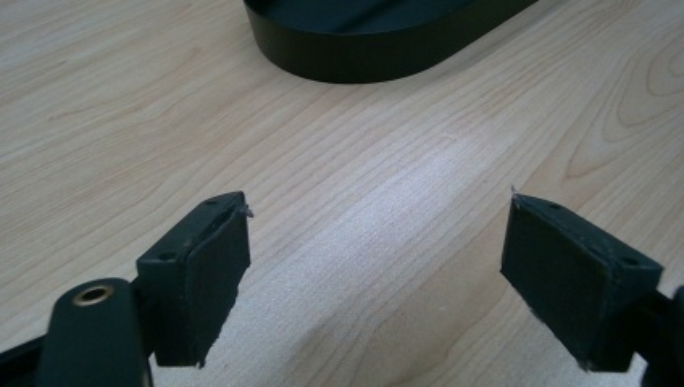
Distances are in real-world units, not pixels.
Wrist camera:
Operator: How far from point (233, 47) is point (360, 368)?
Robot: 20.9 cm.
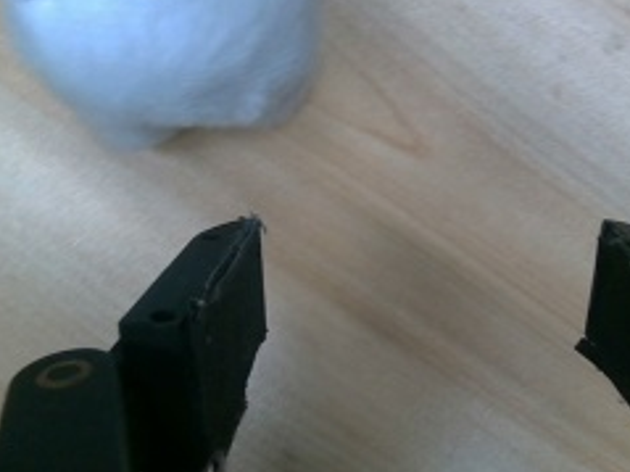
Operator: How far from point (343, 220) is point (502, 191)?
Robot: 3.8 cm.
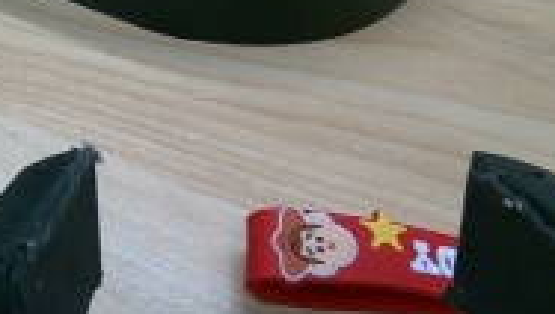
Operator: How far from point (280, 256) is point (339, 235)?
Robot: 1.4 cm.
